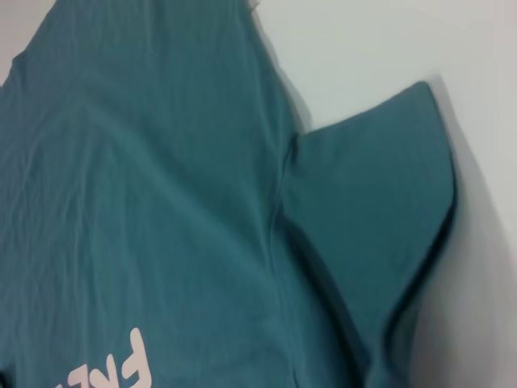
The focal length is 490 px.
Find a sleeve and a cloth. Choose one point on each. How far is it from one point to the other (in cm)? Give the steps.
Sleeve: at (368, 191), depth ≈ 24.1 cm
Cloth: at (192, 242), depth ≈ 32.5 cm
Offset in the image plane ≈ 10.4 cm
Depth offset = 32.5 − 24.1 = 8.4 cm
Total distance = √(offset in the image plane² + depth offset²) = √(10.4² + 8.4²) = 13.4 cm
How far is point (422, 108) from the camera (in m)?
0.229
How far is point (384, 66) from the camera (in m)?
0.252
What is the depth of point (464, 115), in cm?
21.8
